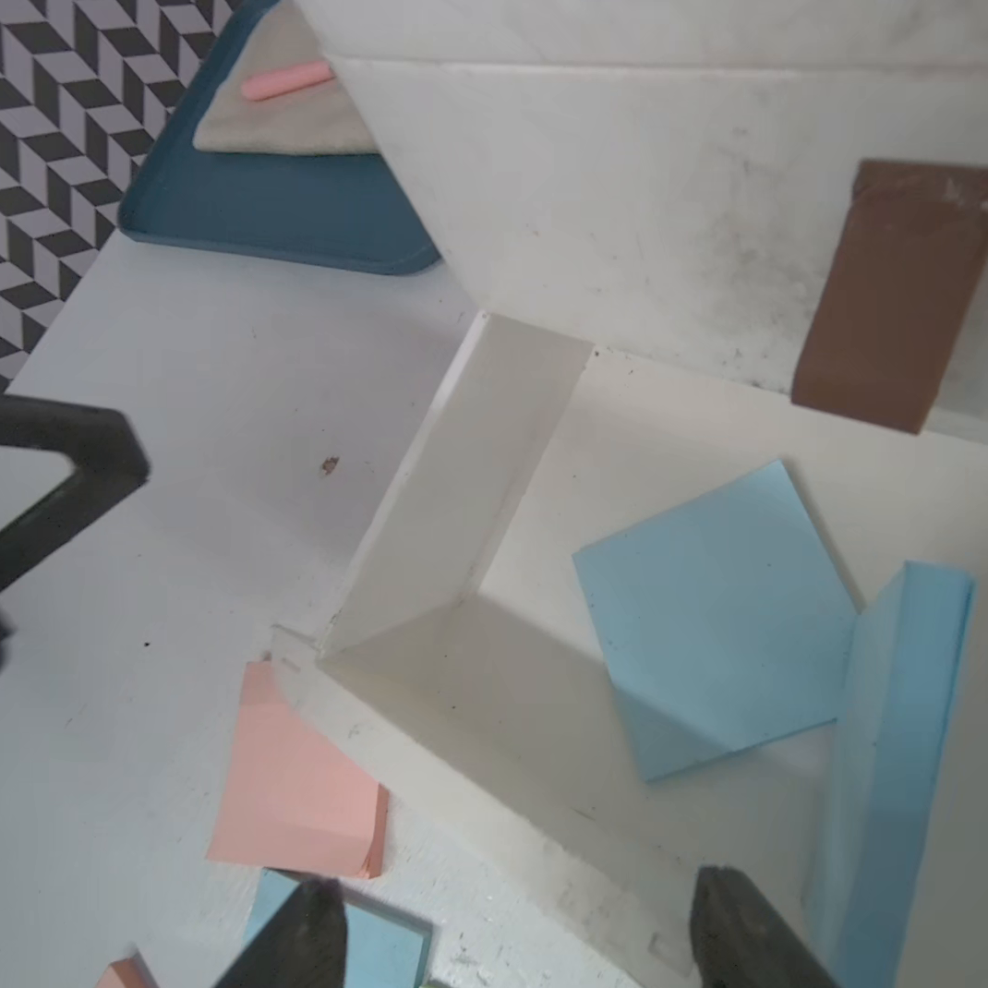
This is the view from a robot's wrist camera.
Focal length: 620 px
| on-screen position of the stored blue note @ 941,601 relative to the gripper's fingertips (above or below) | Above |
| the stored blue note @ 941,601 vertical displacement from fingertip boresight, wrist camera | 0.03 m up |
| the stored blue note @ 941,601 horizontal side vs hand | Right |
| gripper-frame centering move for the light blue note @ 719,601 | 0.08 m right, 0.02 m down |
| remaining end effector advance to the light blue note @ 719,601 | 0.12 m |
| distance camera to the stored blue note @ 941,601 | 0.11 m |
